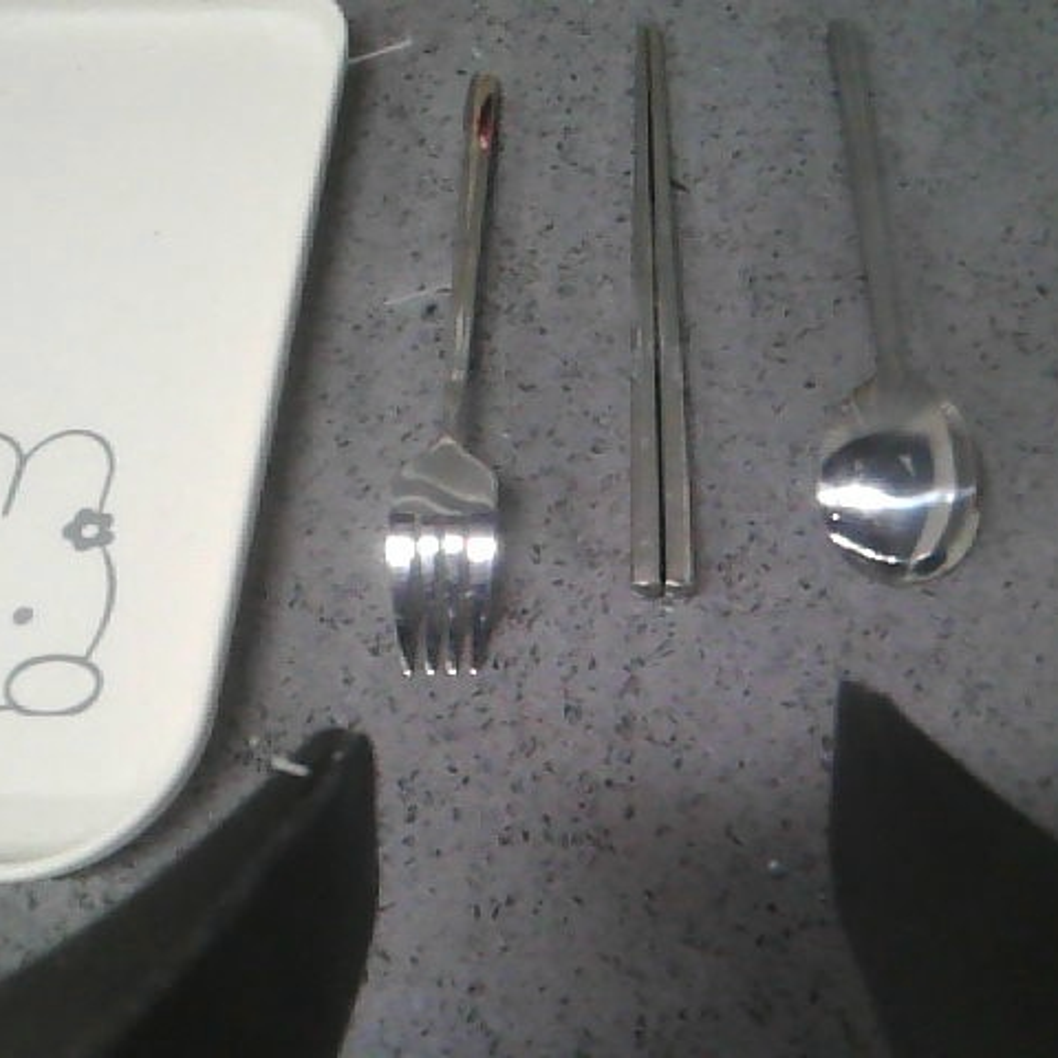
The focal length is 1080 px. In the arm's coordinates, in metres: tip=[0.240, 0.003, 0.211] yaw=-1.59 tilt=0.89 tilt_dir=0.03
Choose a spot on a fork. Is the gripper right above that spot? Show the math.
Fork: at (441, 545)
Spot straight below the gripper: (651, 951)
Gap right in the image ≈ -0.043 m
Gap up in the image ≈ 0.082 m
Image right, in the arm's axes = (cos(yaw), sin(yaw)) = (cos(-1.59), sin(-1.59)) = (-0.019, -1.000)
Image up, in the arm's axes = (-sin(yaw), cos(yaw)) = (1.000, -0.019)
Move = gap right × image right + gap up × image up = -0.043 × (-0.019, -1.000) + 0.082 × (1.000, -0.019) = (0.083, 0.041) m
Target = tip + move = (0.240, 0.003) + (0.083, 0.041) = (0.323, 0.044) m
Length of the move = √(0.083² + 0.041²) = 0.093 m
Lined up (within 0.02 m)? 0.093 ≥ 0.02, so no
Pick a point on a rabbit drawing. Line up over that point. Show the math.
Rabbit drawing: at (1, 563)
Spot straight below the gripper: (651, 951)
Gap right in the image ≈ -0.145 m
Gap up in the image ≈ 0.084 m
Image right, in the arm's axes = (cos(yaw), sin(yaw)) = (cos(-1.59), sin(-1.59)) = (-0.019, -1.000)
Image up, in the arm's axes = (-sin(yaw), cos(yaw)) = (1.000, -0.019)
Move = gap right × image right + gap up × image up = -0.145 × (-0.019, -1.000) + 0.084 × (1.000, -0.019) = (0.087, 0.143) m
Target = tip + move = (0.240, 0.003) + (0.087, 0.143) = (0.327, 0.146) m
Length of the move = √(0.087² + 0.143²) = 0.167 m
Lined up before the move (within 0.02 m)? 0.167 ≥ 0.02, so no
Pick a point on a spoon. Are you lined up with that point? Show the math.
Spoon: at (900, 468)
Spot straight below the gripper: (651, 951)
Gap right in the image ≈ 0.061 m
Gap up in the image ≈ 0.102 m
Image right, in the arm's axes = (cos(yaw), sin(yaw)) = (cos(-1.59), sin(-1.59)) = (-0.019, -1.000)
Image up, in the arm's axes = (-sin(yaw), cos(yaw)) = (1.000, -0.019)
Move = gap right × image right + gap up × image up = 0.061 × (-0.019, -1.000) + 0.102 × (1.000, -0.019) = (0.101, -0.063) m
Target = tip + move = (0.240, 0.003) + (0.101, -0.063) = (0.341, -0.060) m
Length of the move = √(0.101² + (-0.063)²) = 0.119 m
Lined up (within 0.02 m)? 0.119 ≥ 0.02, so no
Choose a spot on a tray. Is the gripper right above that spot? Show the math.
Tray: at (106, 164)
Spot straight below the gripper: (651, 951)
Gap right in the image ≈ -0.146 m
Gap up in the image ≈ 0.209 m
Image right, in the arm's axes = (cos(yaw), sin(yaw)) = (cos(-1.59), sin(-1.59)) = (-0.019, -1.000)
Image up, in the arm's axes = (-sin(yaw), cos(yaw)) = (1.000, -0.019)
Move = gap right × image right + gap up × image up = -0.146 × (-0.019, -1.000) + 0.209 × (1.000, -0.019) = (0.212, 0.142) m
Target = tip + move = (0.240, 0.003) + (0.212, 0.142) = (0.452, 0.145) m
Length of the move = √(0.212² + 0.142²) = 0.255 m
Lined up (within 0.02 m)? 0.255 ≥ 0.02, so no
